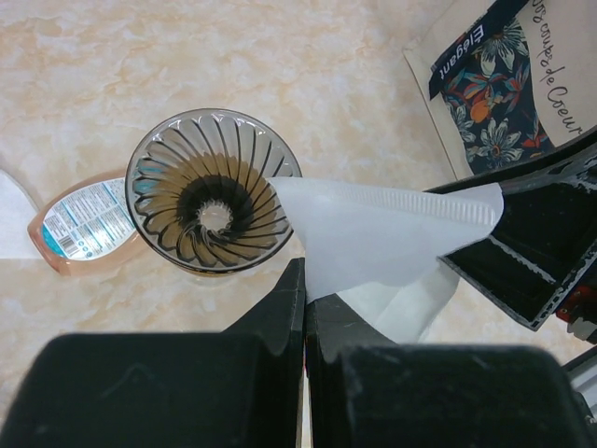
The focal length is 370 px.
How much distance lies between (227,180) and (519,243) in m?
0.204

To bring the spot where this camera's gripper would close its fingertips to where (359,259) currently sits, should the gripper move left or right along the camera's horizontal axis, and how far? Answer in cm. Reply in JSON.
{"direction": "right", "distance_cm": 1.9}

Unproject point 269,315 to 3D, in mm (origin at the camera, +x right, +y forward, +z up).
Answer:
(-8, 89, -22)

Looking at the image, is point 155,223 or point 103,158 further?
point 103,158

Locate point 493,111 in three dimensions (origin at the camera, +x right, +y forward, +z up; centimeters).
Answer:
(24.6, 46.7, 14.6)

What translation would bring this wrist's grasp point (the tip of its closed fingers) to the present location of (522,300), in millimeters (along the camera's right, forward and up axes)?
(92, 4, -13)

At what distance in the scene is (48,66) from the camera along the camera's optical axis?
0.420m

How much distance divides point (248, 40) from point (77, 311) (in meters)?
0.398

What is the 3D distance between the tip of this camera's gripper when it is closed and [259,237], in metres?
0.112

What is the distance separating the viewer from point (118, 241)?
1.147 ft

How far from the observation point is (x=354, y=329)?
8.1cm

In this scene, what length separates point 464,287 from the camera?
1.605 ft

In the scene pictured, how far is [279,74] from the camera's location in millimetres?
501

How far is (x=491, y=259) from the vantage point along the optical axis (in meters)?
0.164

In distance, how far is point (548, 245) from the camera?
14.8 cm

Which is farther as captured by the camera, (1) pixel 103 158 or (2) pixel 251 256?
(1) pixel 103 158

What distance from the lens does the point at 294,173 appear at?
0.807 feet

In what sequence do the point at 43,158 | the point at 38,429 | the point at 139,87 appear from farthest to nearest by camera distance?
the point at 139,87 > the point at 43,158 > the point at 38,429

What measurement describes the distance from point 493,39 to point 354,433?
20.94 inches

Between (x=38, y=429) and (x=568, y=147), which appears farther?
(x=568, y=147)

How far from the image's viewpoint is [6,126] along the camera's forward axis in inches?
15.43

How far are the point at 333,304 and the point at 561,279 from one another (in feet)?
0.343

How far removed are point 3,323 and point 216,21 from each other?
0.437m

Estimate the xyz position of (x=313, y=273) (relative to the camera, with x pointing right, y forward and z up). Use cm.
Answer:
(0.4, 12.3, -1.7)

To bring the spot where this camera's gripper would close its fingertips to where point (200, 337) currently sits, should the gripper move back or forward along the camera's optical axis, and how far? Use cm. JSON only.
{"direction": "back", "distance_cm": 11.5}

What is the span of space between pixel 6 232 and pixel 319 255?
381mm

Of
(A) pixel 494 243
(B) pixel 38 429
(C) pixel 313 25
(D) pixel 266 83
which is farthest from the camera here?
(C) pixel 313 25
